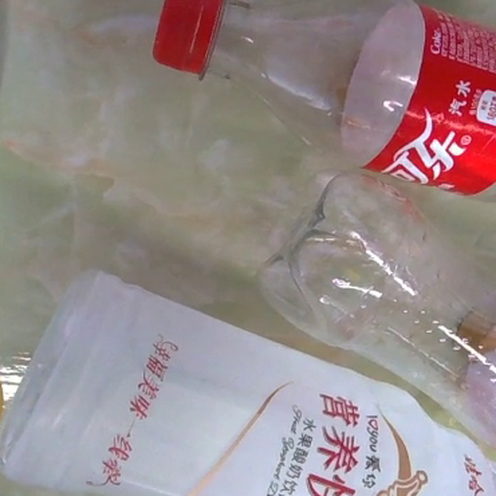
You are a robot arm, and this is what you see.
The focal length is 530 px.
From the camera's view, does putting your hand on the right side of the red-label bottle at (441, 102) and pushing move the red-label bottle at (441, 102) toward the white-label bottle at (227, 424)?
Yes
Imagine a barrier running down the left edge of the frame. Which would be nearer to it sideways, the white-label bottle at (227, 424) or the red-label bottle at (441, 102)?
The white-label bottle
